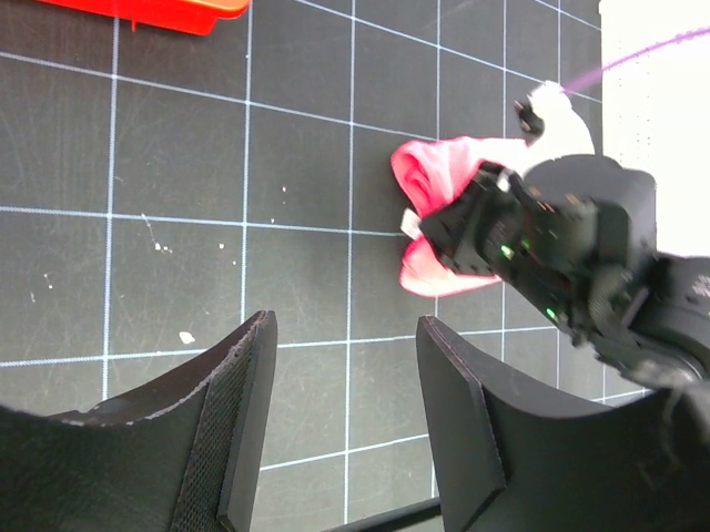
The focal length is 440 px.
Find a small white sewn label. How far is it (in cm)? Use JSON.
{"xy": [411, 221], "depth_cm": 45.9}
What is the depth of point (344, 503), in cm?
42.5
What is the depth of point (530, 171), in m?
0.275
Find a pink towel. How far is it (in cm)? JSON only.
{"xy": [433, 171], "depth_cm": 44.0}
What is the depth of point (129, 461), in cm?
5.2
